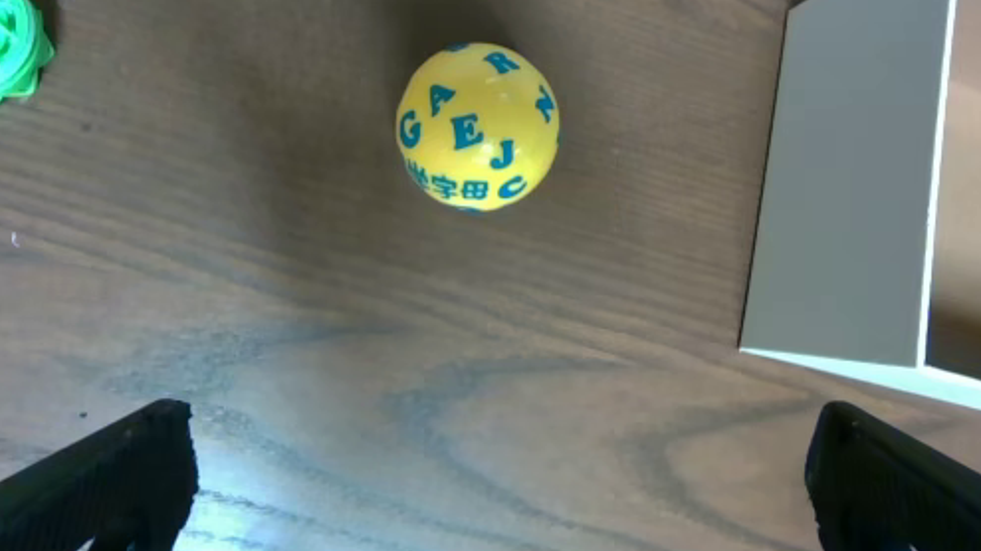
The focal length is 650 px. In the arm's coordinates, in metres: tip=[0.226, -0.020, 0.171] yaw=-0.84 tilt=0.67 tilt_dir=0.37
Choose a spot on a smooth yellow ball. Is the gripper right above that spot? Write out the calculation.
Smooth yellow ball: at (476, 117)
Going straight down, the gripper lands at: (368, 357)
Gap right in the picture ≈ 0.028 m
Gap up in the picture ≈ 0.088 m
Picture right, in the arm's axes = (cos(yaw), sin(yaw)) = (cos(-0.84), sin(-0.84)) = (0.667, -0.745)
Picture up, in the arm's axes = (-sin(yaw), cos(yaw)) = (0.745, 0.667)
Move = gap right × picture right + gap up × picture up = 0.028 × (0.667, -0.745) + 0.088 × (0.745, 0.667) = (0.084, 0.038) m
Target = tip + move = (0.226, -0.020) + (0.084, 0.038) = (0.310, 0.018) m
Distance to move = √(0.084² + 0.038²) = 0.092 m
Lined up (within 0.02 m)? 0.092 ≥ 0.02, so no
